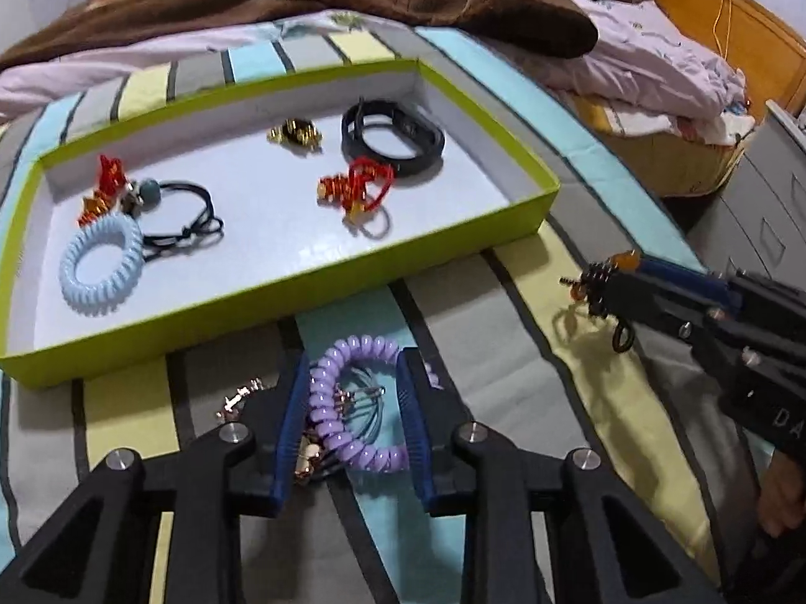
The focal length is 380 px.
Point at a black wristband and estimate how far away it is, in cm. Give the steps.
Location: (417, 129)
Opposite edges: (342, 119), (440, 157)
Span in pixels = √((440 - 342)² + (157 - 119)²) = 105 px
Physical span ≈ 6.3 cm
Distance from the camera = focal length · physical span / span in pixels = 380 · 6.3 / 105 = 22.8 cm
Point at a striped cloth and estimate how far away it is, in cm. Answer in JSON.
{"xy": [510, 331], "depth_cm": 15.9}
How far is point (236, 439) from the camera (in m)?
0.074
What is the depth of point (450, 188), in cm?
21.1
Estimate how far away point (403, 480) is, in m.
0.121
